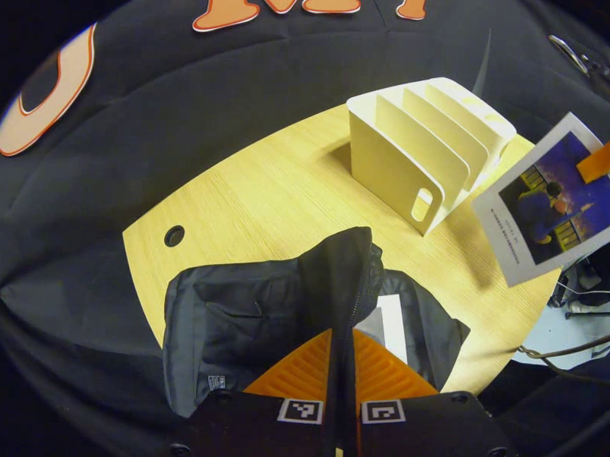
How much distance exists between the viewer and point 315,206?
483 mm

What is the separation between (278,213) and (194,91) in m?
0.35

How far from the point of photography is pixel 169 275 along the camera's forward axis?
0.45m

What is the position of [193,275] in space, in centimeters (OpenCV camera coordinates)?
(-18.6, 8.4, 36.4)

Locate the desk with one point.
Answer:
[275,189]

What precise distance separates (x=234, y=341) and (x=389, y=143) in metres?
0.41

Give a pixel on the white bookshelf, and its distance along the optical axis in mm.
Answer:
[425, 147], 377 mm

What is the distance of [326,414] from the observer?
0.195 feet

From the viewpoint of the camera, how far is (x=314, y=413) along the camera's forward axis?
0.06 metres

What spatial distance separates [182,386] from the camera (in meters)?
0.25

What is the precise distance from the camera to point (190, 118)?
1.424ft

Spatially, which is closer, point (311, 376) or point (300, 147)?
point (311, 376)

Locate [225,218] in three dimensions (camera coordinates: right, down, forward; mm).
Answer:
(-170, -26, 502)

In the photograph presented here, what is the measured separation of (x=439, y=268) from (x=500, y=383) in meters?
0.28

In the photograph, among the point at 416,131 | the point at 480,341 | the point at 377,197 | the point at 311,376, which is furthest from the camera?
the point at 377,197

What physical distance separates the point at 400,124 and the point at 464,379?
529 mm

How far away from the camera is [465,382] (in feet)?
0.83

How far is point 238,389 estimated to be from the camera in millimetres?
257

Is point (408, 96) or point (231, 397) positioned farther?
point (408, 96)

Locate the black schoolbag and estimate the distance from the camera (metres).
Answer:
[245, 319], 0.328 metres
